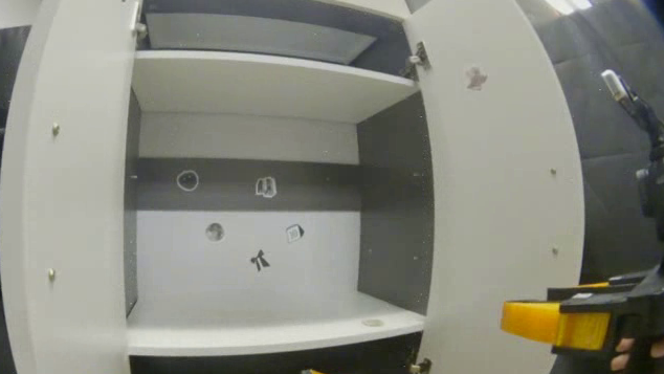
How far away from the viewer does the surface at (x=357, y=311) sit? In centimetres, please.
~55.9 cm.
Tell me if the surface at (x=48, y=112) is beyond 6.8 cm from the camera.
Yep.
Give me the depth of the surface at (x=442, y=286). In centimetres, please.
~51.8 cm.
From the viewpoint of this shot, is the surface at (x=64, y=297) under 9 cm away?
Nope.
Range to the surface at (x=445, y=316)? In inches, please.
~19.4 in.
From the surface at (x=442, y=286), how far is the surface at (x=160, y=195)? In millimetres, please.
~556 mm.
